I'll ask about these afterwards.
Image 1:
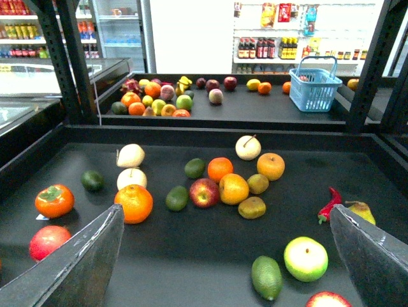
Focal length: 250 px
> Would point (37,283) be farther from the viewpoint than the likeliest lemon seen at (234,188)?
no
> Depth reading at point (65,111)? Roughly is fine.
1104 mm
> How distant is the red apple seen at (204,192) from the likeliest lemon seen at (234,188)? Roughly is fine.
82 mm
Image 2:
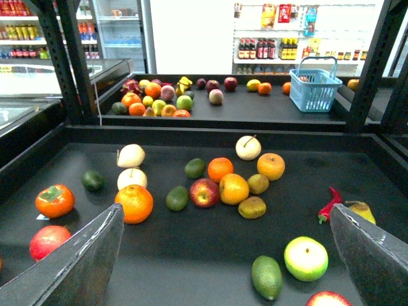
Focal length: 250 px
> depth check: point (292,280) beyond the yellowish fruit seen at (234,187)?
no
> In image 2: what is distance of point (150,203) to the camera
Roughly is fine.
648 mm
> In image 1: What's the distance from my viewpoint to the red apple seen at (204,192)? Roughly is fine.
690 mm
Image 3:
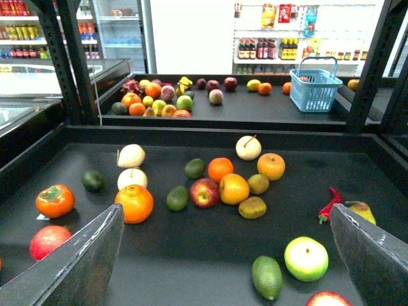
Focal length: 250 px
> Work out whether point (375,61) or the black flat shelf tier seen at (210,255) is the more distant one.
point (375,61)
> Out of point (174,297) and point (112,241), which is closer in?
point (112,241)
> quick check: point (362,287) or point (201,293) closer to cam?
point (362,287)
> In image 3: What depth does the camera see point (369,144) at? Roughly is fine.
921 mm
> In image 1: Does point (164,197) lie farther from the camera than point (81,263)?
yes
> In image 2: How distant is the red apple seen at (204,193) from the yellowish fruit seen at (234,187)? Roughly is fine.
82 mm
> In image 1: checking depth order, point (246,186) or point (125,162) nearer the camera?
point (246,186)
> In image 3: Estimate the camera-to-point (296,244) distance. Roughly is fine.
520 mm
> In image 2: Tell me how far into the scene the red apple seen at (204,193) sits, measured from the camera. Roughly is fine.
689 mm
